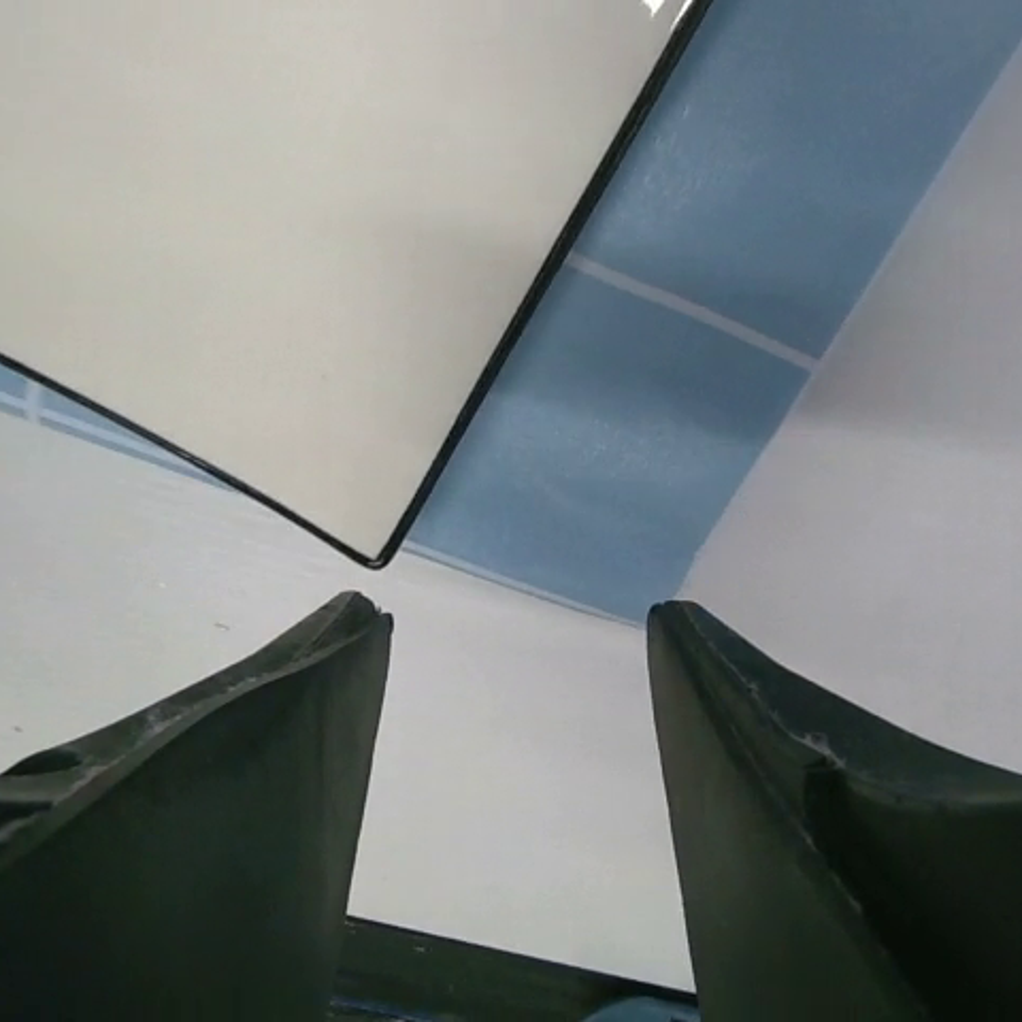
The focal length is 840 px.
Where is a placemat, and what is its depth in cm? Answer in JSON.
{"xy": [705, 363], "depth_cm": 18.0}
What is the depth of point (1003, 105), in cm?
15.3
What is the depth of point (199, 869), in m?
0.068
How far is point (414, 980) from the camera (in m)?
0.348
